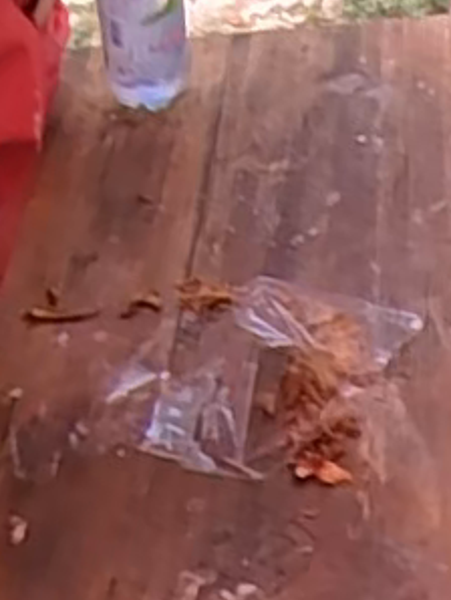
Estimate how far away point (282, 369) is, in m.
0.625
